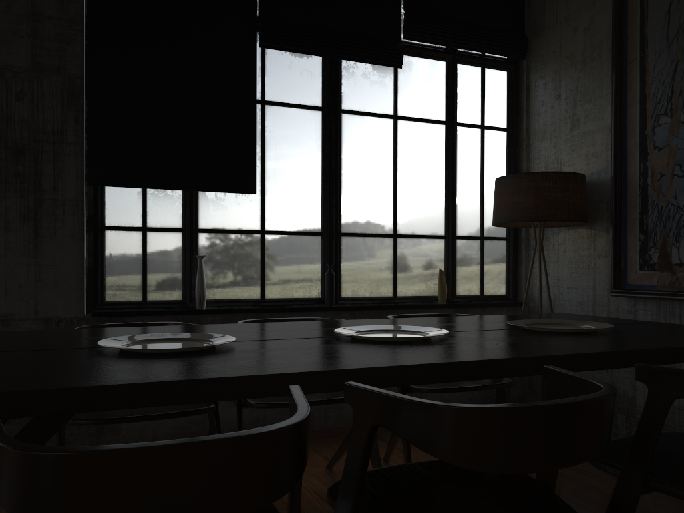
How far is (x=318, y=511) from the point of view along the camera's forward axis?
3195mm

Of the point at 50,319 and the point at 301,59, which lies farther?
the point at 301,59

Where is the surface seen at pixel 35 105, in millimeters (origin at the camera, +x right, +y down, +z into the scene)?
(-2073, -1149, 4008)

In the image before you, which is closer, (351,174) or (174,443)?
(174,443)

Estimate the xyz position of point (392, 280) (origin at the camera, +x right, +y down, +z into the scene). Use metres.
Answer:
(0.44, 0.04, 5.17)

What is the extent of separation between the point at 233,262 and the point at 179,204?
0.60 metres

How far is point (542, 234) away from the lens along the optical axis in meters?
4.87

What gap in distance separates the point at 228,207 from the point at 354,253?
1.12 metres

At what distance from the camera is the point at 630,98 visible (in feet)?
14.6

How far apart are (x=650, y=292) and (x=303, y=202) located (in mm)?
2688

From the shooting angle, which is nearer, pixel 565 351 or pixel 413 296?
pixel 565 351

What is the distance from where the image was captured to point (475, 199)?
549 cm

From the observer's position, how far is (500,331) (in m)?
2.94

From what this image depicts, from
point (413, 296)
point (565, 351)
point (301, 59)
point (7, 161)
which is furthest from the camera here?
point (413, 296)

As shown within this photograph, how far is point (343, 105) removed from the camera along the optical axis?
4.98 m

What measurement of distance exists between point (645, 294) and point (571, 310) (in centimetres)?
87

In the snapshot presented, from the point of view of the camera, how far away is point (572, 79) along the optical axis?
5083 mm

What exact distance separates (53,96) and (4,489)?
363 cm

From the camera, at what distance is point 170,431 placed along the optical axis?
4.37m

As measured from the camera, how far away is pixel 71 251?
4102 millimetres

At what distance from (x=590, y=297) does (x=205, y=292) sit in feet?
10.2

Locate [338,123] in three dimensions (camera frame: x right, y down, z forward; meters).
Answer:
(-0.03, -1.27, 4.92)

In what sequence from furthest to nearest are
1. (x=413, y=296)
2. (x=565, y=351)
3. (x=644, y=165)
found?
(x=413, y=296) > (x=644, y=165) > (x=565, y=351)
